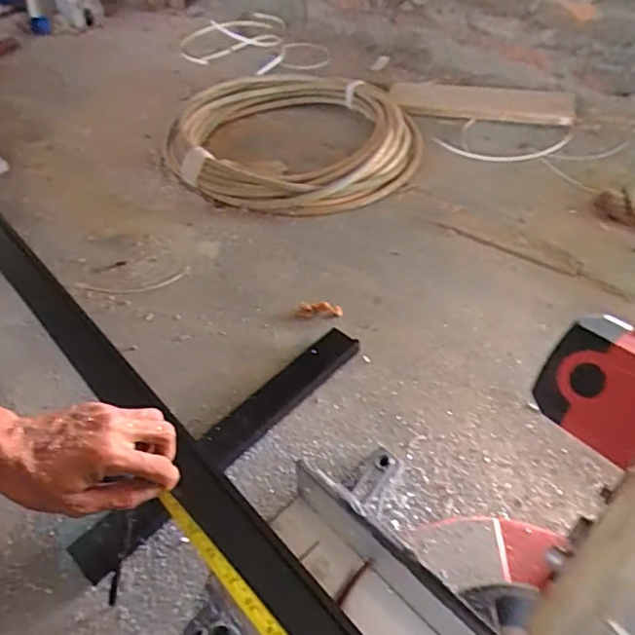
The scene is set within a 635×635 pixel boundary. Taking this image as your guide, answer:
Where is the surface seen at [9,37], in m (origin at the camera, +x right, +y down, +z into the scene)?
(-0.856, -0.777, 1.548)

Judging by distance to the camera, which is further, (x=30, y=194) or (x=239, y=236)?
(x=30, y=194)

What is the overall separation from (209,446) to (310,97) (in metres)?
0.763

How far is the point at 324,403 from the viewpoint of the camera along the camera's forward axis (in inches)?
25.31

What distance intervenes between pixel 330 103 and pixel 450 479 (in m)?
0.789

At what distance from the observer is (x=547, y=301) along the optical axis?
73.7 cm

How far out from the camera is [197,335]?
0.735 m

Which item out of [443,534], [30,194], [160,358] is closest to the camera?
[443,534]

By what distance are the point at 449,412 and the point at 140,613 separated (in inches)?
14.48

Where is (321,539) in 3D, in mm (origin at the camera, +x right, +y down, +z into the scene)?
(4, 186, 467)

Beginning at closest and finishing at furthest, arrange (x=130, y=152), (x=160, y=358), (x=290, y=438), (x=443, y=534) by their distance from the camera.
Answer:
1. (x=443, y=534)
2. (x=290, y=438)
3. (x=160, y=358)
4. (x=130, y=152)

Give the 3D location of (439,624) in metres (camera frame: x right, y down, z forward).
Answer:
(0.090, 0.227, 0.411)

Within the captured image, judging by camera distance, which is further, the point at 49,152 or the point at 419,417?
the point at 49,152

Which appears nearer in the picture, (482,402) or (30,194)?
(482,402)

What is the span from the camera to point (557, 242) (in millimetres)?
802

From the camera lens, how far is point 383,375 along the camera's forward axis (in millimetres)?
665

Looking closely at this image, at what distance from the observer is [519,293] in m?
0.754

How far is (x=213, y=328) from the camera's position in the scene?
0.735 meters

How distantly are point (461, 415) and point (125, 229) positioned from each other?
1.966ft

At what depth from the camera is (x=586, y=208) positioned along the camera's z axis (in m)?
0.840

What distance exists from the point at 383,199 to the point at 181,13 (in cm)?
88.9

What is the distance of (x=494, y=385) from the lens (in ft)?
2.124

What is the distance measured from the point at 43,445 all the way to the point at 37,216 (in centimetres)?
63.7
